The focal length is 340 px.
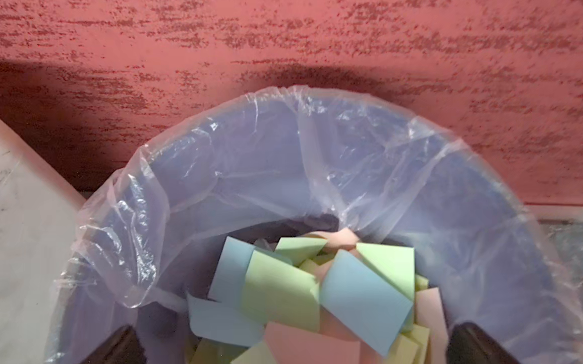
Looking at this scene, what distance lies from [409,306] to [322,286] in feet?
0.232

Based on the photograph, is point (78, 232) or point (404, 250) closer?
point (78, 232)

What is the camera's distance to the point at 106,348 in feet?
0.280

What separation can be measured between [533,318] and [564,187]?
0.385m

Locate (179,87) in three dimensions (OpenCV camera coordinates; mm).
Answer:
(-114, -91, 339)

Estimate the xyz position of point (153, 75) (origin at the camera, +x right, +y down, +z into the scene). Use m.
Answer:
(-0.137, -0.099, 0.329)

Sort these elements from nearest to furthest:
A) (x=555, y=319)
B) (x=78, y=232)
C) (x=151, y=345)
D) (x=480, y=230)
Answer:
(x=555, y=319)
(x=78, y=232)
(x=480, y=230)
(x=151, y=345)

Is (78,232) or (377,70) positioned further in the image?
(377,70)

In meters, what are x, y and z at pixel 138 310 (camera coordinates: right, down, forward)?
(-0.095, 0.074, 0.219)

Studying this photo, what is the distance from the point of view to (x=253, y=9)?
0.852ft

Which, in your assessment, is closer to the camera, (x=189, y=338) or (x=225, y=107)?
(x=225, y=107)

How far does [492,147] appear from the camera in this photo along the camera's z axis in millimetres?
391

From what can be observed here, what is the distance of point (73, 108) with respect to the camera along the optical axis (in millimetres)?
379

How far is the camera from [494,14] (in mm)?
250

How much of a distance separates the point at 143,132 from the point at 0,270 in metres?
0.187

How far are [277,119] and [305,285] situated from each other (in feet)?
0.452

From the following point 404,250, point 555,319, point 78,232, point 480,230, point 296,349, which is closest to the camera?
point 555,319

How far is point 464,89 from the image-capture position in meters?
0.318

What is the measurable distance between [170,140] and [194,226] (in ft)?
0.271

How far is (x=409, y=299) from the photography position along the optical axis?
0.288m

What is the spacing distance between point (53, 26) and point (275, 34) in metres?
0.195

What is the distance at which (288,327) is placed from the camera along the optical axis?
0.278 meters

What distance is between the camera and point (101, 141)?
429mm
